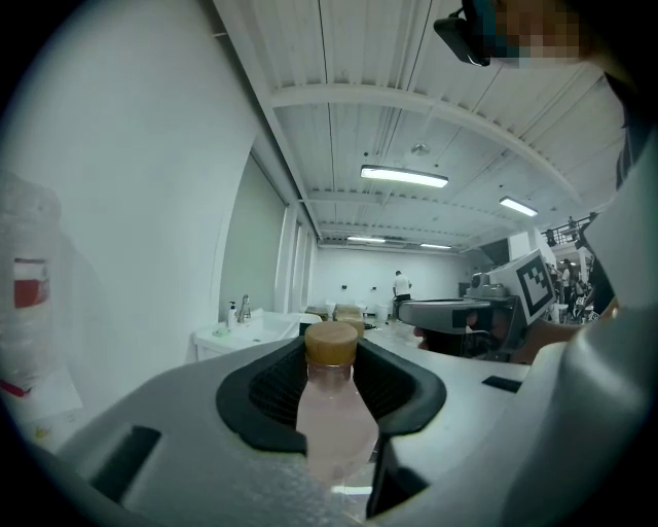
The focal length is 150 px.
pixel column 299, row 286 farther than pixel column 362, row 196 by - 2.7 feet
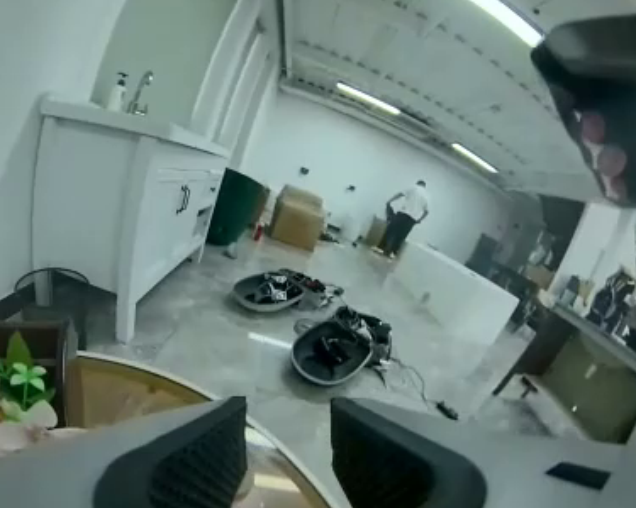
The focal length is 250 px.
pixel column 389, row 295 farther than pixel column 255, row 307 by - 4.5 feet
